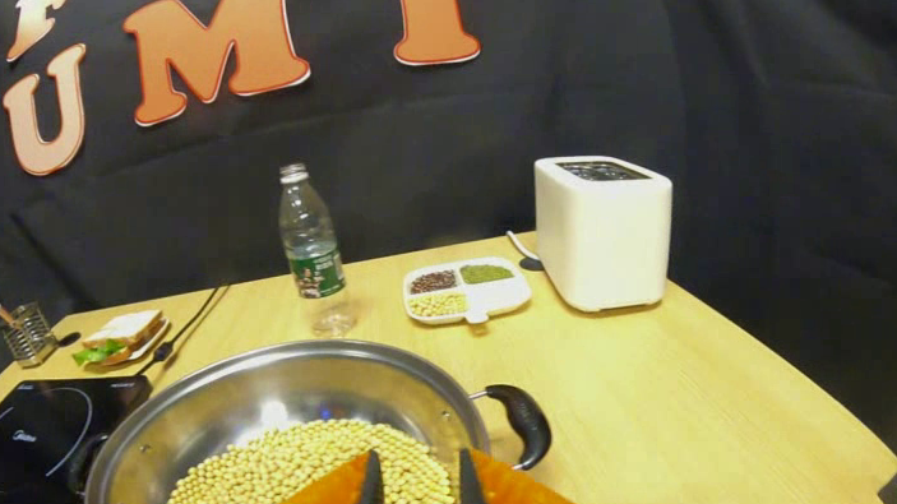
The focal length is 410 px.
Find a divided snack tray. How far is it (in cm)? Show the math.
Position in the image: (499, 295)
Opposite edges: (403, 293), (529, 289)
Span in the image = √((529 − 403)² + (293 − 289)²) = 126 px
Physical span ≈ 16.7 cm
Distance = focal length × physical span ÷ span in the image = 410 × 16.7 ÷ 126 = 54.3 cm
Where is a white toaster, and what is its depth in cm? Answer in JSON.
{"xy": [601, 195], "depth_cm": 36.6}
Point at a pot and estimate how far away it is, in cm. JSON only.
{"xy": [301, 380], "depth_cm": 32.9}
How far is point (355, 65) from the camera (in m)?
0.651
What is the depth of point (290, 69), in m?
0.638
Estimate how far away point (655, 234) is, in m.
0.371
